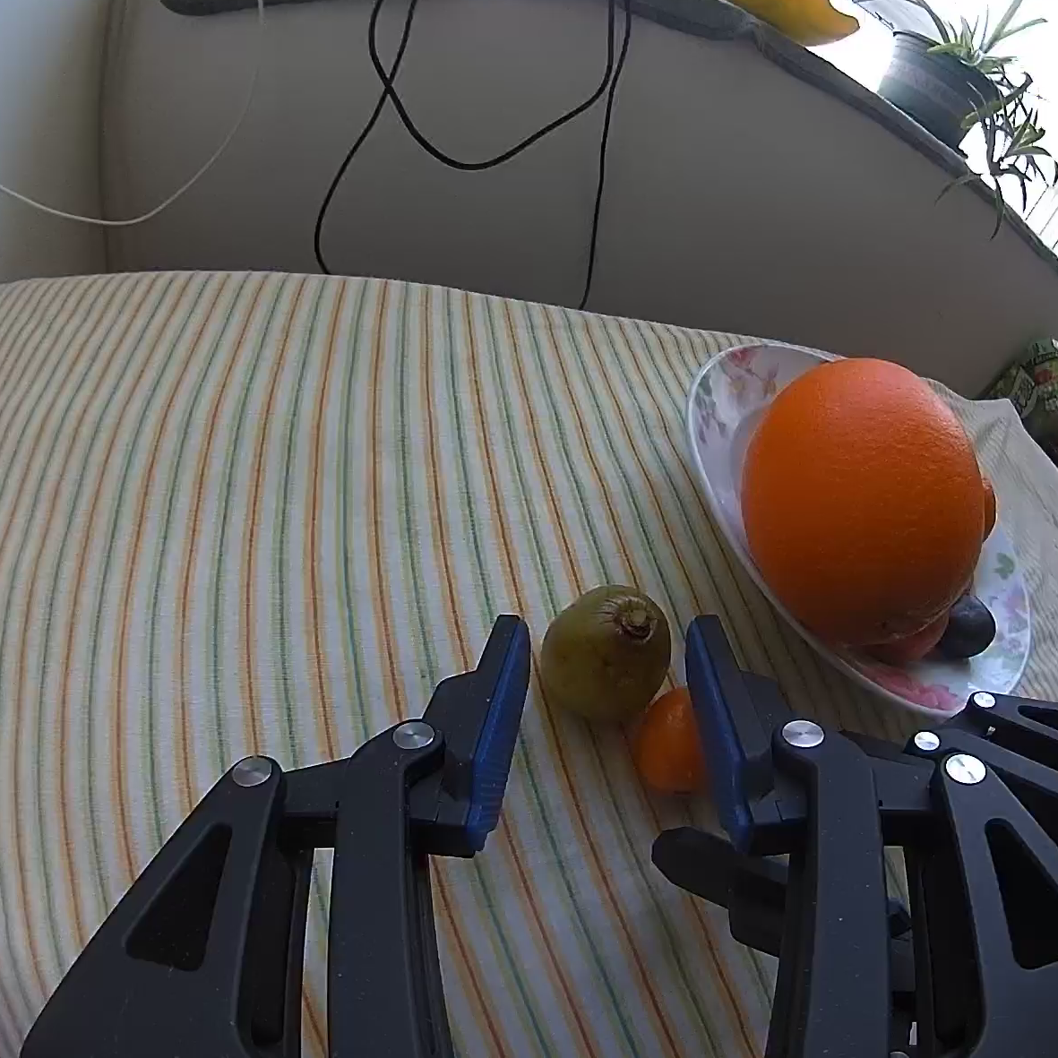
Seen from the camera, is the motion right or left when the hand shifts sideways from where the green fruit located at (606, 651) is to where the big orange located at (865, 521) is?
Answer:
right
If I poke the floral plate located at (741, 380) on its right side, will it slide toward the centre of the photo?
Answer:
yes
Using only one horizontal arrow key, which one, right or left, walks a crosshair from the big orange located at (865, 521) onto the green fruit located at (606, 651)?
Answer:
left
